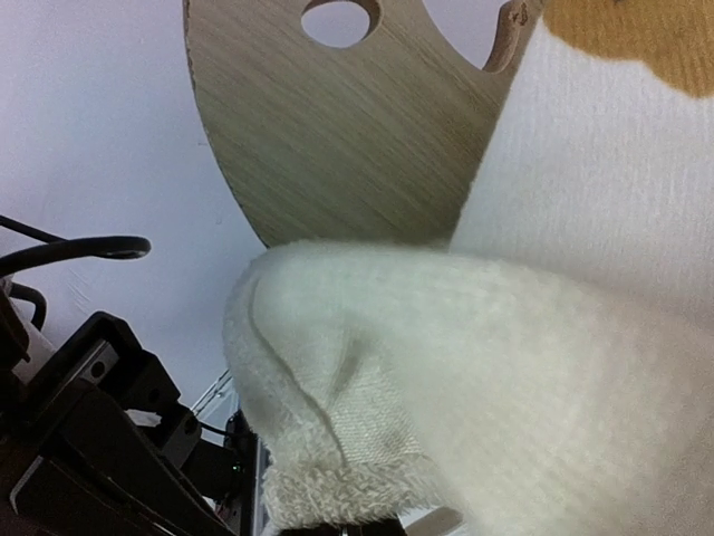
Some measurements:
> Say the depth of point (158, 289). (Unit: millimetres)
454
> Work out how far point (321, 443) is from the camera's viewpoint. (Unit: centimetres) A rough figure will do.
10
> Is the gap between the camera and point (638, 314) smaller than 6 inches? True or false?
True
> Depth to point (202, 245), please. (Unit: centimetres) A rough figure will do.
43
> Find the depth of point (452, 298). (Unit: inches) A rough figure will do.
4
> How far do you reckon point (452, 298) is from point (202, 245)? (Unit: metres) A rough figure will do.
0.38
